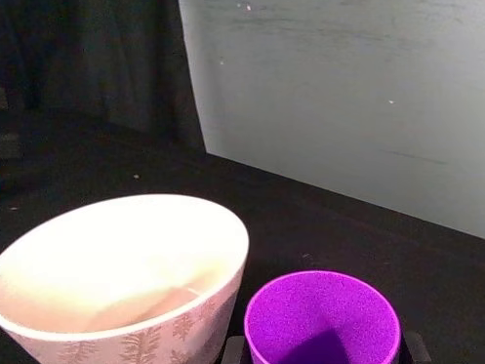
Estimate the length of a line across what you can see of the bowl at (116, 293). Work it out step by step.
Actual size ~ 13.4 cm
Edge pixels: (58, 216), (214, 361)
Size in pixels = sqrt((214 - 58)**2 + (361 - 216)**2) = 213 px
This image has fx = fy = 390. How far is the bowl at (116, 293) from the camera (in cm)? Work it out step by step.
Distance = focal length * actual size / size in pixels = 390 * 13.4 / 213 = 24.5 cm
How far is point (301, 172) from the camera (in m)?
0.86
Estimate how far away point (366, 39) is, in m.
0.66
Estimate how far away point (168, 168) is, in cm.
50.3
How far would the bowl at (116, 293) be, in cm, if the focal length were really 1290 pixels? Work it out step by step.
Distance = focal length * actual size / size in pixels = 1290 * 13.4 / 213 = 81.2 cm
